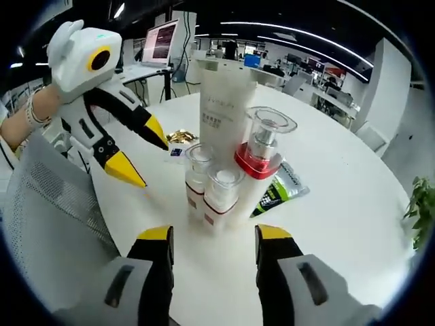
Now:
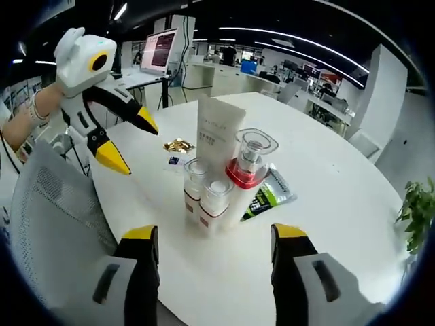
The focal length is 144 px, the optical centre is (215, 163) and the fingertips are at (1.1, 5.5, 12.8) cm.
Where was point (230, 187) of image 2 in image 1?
[240, 177]
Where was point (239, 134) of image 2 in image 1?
[251, 110]
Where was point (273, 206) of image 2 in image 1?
[284, 200]
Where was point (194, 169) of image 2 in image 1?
[197, 156]
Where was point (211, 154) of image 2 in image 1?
[216, 139]
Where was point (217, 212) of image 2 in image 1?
[224, 207]
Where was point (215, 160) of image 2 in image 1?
[221, 146]
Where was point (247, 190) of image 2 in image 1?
[260, 180]
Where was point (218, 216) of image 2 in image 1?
[225, 212]
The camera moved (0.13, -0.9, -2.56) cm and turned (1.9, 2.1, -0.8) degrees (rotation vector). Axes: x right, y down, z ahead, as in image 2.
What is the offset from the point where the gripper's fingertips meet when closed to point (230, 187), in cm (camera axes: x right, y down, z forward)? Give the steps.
Same point in image 1: (240, 177)
Lens distortion: small
Corrected for the turn = (240, 177) rotated by (-1.9, -2.1, 0.8) degrees = (234, 182)
Shift in y = 182 - 187 = -5 px, too small to triangulate
Depth by eye ≈ 14.2 cm
Right of the camera = (x - centre x) * depth / focal length = (230 - 215) * 14.2 / 144 = 1.5 cm
Down from the camera = (y - centre y) * depth / focal length = (187 - 163) * 14.2 / 144 = 2.4 cm
Offset = (right, down, depth) - fingertips = (1.5, 2.4, 14.2) - (1.1, 5.5, 12.8) = (0.4, -3.1, 1.4) cm
Between the fingers? no
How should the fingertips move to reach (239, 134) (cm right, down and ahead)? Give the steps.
Same point in image 1: (251, 110)
Lens distortion: too large to triangulate
Depth by eye ≈ 13.4 cm
Right of the camera = (x - centre x) * depth / focal length = (239 - 215) * 13.4 / 144 = 2.2 cm
Down from the camera = (y - centre y) * depth / focal length = (134 - 163) * 13.4 / 144 = -2.7 cm
Offset = (right, down, depth) - fingertips = (2.2, -2.7, 13.4) - (1.1, 5.5, 12.8) = (1.1, -8.2, 0.6) cm
Between the fingers? no
